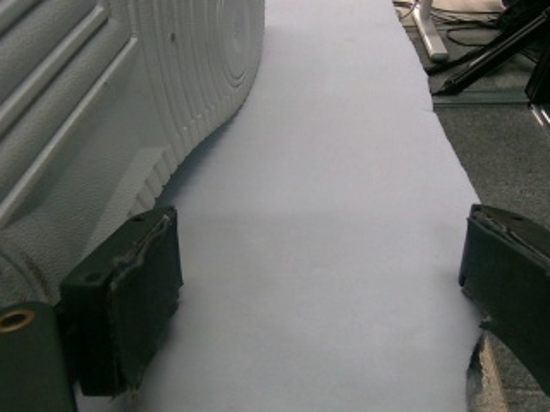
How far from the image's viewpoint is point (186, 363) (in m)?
0.097

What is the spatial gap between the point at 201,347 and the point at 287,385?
25mm

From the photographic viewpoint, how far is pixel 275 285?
10.9 centimetres

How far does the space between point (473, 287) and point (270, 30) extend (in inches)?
7.42

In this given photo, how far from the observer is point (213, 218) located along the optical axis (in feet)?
0.419

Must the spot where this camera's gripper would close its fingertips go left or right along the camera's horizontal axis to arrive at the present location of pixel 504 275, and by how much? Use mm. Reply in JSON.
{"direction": "right", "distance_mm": 35}

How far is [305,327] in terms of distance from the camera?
0.100 meters

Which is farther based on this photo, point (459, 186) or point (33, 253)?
point (459, 186)

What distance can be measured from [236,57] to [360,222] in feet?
0.290

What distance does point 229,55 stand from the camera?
14.9 centimetres

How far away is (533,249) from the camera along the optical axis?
0.229ft

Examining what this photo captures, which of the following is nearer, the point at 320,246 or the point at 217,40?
the point at 320,246

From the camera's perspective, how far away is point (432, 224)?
0.118m

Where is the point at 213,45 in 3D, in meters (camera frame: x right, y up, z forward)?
(-0.022, 0.058, 0.135)

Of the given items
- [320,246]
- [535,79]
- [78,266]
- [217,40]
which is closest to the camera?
[78,266]

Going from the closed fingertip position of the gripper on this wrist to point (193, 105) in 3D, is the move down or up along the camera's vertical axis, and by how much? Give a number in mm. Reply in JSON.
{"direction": "up", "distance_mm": 42}

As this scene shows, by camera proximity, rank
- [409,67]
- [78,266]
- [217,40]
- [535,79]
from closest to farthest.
[78,266]
[217,40]
[409,67]
[535,79]

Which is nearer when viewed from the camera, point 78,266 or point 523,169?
point 78,266

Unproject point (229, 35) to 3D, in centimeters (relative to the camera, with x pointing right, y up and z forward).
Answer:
(-1.8, 6.7, 14.6)

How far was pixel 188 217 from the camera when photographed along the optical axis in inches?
5.10

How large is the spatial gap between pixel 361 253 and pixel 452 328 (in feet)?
0.105

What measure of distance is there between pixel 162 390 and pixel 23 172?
60 millimetres

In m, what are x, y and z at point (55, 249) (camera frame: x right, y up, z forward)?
(-0.044, -0.009, 0.077)

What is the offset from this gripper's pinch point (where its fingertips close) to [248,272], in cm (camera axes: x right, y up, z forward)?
(-2.1, -1.1, 0.1)

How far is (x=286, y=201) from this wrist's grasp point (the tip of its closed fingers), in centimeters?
2.2

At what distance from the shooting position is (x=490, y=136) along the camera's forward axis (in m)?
1.082

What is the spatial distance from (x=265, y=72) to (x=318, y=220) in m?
0.099
